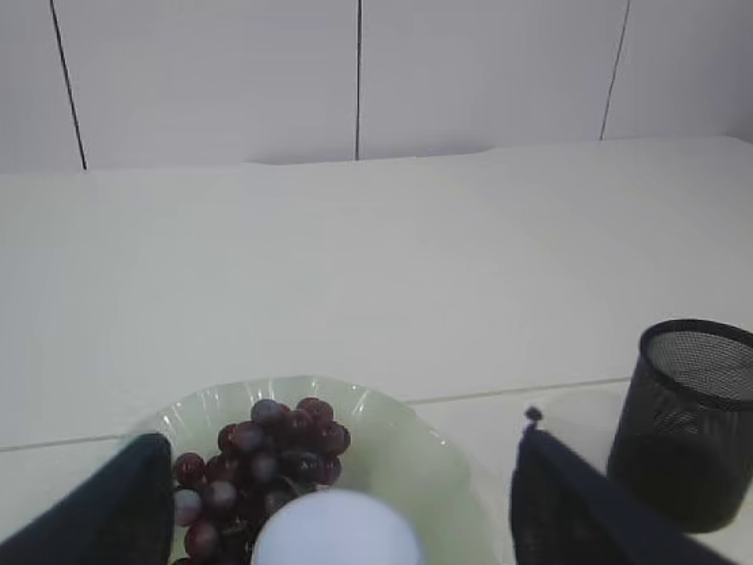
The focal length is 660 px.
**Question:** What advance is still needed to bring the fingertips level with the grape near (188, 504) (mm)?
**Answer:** 178 mm

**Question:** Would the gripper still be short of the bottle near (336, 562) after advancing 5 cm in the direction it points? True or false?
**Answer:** false

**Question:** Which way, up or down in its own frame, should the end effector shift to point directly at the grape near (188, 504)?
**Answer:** down

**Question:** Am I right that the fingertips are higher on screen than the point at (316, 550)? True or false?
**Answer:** true

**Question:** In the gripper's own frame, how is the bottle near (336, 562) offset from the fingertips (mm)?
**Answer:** 1 mm to the left / 39 mm down / 22 mm forward

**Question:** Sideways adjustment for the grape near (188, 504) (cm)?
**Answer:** 7.5 cm to the left

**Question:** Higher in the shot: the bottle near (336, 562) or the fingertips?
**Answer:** the fingertips

